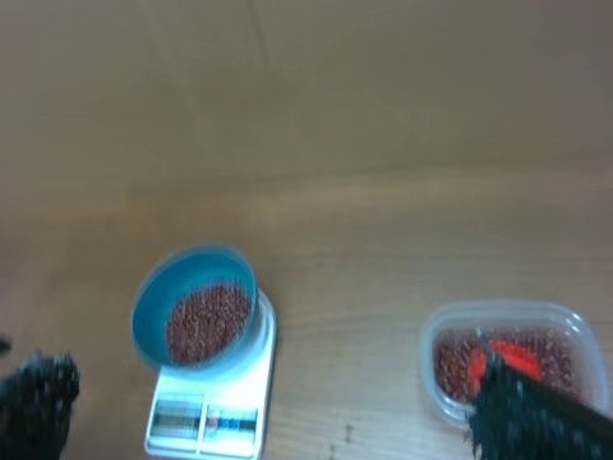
Operator: Please compute the straight-line distance between point [561, 23] and point [498, 206]. In m, please.
Robot: Around 0.235 m, point to point.
Operator: Of point [498, 206] and point [9, 415], which one is farther from the camera?
Robot: point [498, 206]
Operator: Can you tell how far point [561, 23] is from the camera, in m?
Robot: 0.470 m.
Operator: Which is further into the scene, point [299, 314] or point [340, 168]?
Robot: Point [340, 168] is the more distant one.
Operator: distance camera point [72, 92]
In m, please.
Robot: Around 0.629 m.
Operator: Not the pixel distance, the real one: how far is point [9, 415] from point [340, 168], in m?
Robot: Close to 0.646 m.
